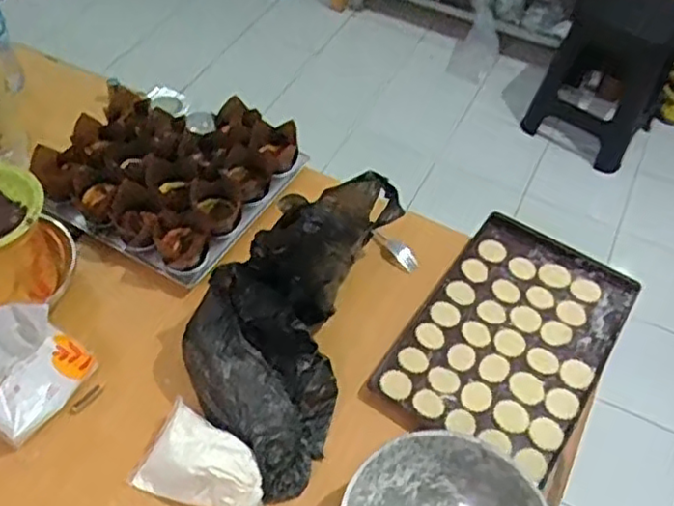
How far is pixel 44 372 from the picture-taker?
78.7 cm

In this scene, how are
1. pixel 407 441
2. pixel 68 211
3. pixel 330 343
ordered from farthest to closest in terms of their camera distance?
pixel 68 211 → pixel 330 343 → pixel 407 441

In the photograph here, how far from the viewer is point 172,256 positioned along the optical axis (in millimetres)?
904

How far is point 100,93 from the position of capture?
110.6 cm

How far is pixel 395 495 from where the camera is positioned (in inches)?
30.09

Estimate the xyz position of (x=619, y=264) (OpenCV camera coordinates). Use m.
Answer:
(1.038, 0.041, 2.477)

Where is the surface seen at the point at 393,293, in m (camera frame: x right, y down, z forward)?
(0.080, 0.056, 0.950)

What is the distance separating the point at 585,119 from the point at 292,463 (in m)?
1.83

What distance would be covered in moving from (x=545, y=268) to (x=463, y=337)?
0.585 feet

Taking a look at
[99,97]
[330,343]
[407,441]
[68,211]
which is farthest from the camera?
[99,97]

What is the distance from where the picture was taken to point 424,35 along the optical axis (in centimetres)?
233.9

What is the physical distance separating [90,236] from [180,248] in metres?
0.14

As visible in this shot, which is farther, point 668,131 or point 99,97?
point 668,131

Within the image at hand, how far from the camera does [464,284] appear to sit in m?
0.96

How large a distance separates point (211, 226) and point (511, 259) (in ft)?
1.45

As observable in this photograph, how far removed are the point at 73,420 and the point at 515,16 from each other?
1953mm

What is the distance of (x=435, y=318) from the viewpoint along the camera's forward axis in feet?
3.05

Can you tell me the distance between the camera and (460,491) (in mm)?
777

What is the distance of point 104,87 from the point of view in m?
1.12

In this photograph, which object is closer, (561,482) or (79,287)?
(561,482)

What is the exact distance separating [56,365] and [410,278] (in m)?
0.48

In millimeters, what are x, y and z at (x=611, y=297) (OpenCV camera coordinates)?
(399, 65, 980)
